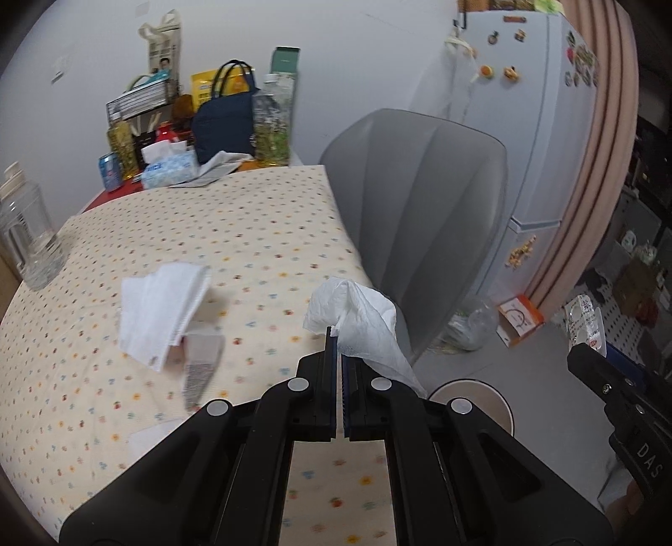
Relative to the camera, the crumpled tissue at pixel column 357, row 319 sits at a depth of 104 millimetres.
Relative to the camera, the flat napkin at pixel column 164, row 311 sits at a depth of 169 millimetres.
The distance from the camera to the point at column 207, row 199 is 435 millimetres.
